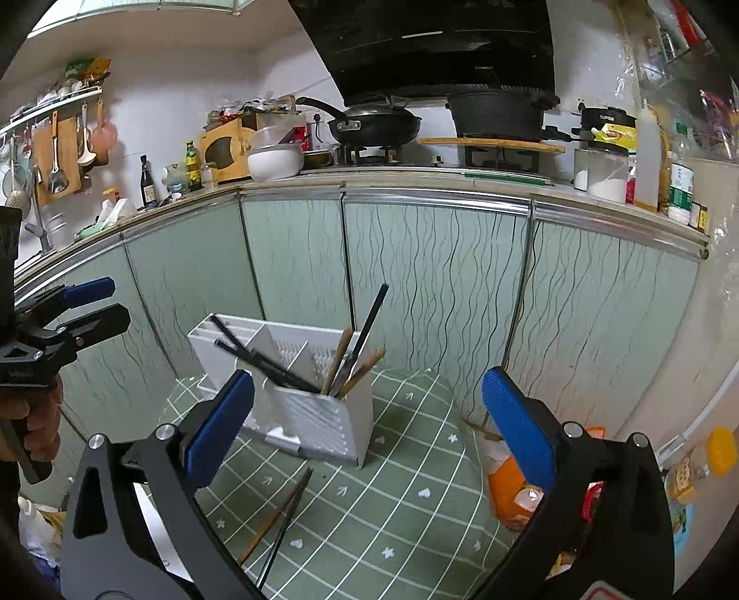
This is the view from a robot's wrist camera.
Q: How far away from the viewer does pixel (230, 405) sit in mm?
A: about 82 mm
Q: Tell me: pixel (417, 198) or pixel (553, 266), which is nearer the camera?
A: pixel (553, 266)
Q: How much distance separates the camera from pixel (552, 243) in mm?
A: about 454 mm
Q: Which is closer to where the photo was taken from, pixel (306, 414) or pixel (180, 125)?
A: pixel (306, 414)
